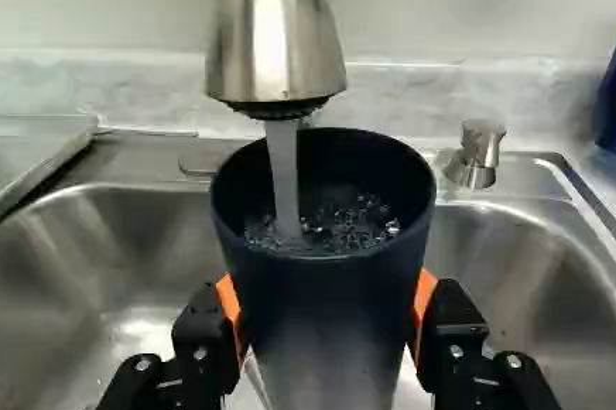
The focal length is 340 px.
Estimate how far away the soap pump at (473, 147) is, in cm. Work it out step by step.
True size ≈ 6.8 cm
Opposite edges: (465, 186), (480, 119)
Apparent size = √((480 - 465)² + (186 - 119)²) = 69 px
Depth = focal length · true size / apparent size = 340 · 6.8 / 69 = 33.5 cm
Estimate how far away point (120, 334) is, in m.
0.423
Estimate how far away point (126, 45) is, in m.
0.416
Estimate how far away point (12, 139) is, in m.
0.435
